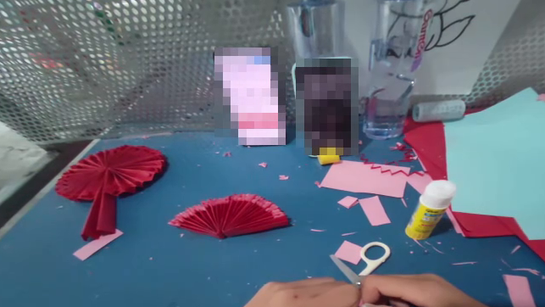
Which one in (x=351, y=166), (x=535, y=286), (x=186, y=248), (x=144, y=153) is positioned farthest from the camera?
(x=144, y=153)

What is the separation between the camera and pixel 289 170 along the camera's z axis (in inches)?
15.12

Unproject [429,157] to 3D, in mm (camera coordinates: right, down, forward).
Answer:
(218, 3, 354)

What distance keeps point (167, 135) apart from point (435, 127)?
461mm

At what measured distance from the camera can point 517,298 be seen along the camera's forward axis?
0.161m

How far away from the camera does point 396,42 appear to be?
1.216 ft

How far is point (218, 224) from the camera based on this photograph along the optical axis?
294 millimetres

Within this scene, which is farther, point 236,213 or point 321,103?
point 321,103

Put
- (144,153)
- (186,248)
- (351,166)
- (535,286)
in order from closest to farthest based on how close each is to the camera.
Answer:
(535,286), (186,248), (351,166), (144,153)

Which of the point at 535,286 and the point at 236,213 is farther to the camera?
the point at 236,213

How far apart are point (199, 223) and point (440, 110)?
1.340 ft

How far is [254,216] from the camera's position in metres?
0.294

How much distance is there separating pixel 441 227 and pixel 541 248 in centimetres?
9.3

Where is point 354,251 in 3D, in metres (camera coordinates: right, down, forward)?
(0.080, 0.127, 0.237)

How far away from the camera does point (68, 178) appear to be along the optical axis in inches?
17.37

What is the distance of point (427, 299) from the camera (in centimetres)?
13.2

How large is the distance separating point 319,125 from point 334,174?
8.8 centimetres

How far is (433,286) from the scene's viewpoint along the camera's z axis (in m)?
0.139

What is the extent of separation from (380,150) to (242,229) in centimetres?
24.8

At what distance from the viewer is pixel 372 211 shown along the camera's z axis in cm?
28.5

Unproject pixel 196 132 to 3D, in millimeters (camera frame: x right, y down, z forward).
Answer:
(-133, -44, 538)

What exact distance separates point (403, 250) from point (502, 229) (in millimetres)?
109

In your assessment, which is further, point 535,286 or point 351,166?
point 351,166
